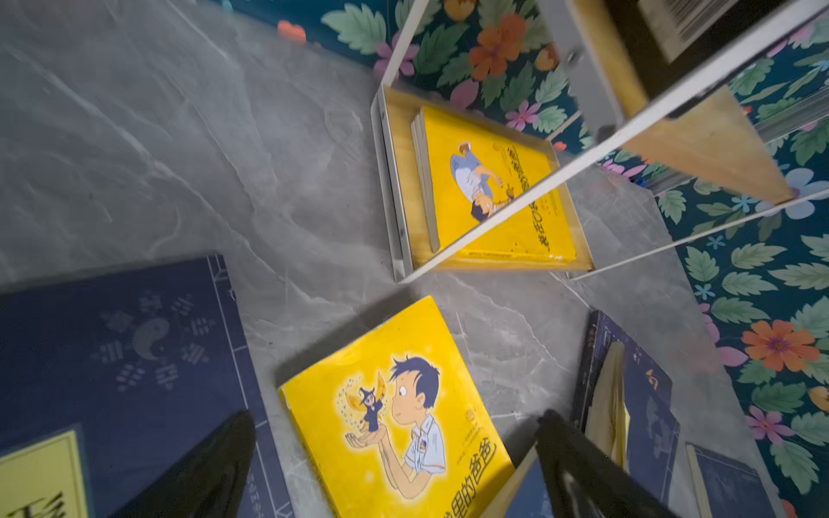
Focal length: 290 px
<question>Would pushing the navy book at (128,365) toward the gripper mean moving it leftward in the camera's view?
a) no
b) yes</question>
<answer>a</answer>
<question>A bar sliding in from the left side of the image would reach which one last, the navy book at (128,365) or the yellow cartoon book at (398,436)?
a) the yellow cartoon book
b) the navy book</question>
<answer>a</answer>
